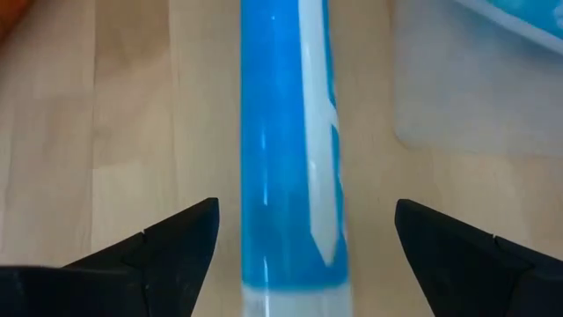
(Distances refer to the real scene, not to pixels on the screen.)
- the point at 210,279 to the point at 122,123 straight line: 4.1 inches
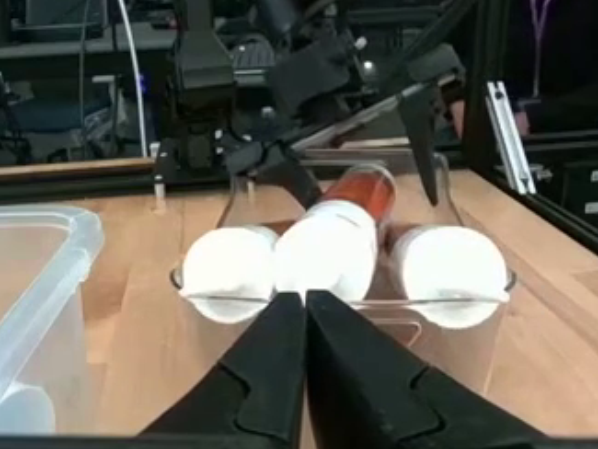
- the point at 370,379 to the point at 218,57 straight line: 25.5 inches
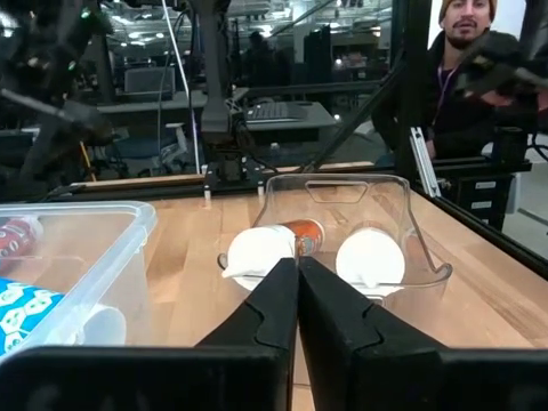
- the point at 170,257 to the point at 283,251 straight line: 10.7 inches
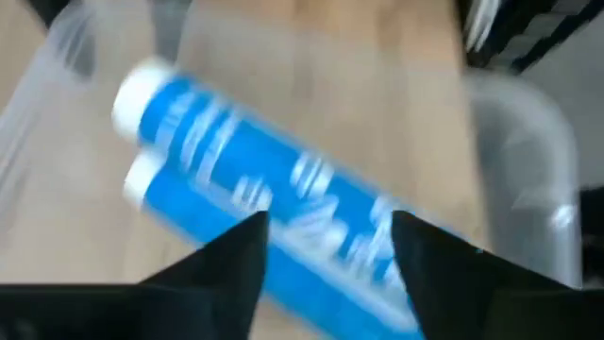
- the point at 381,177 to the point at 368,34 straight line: 7.0 inches
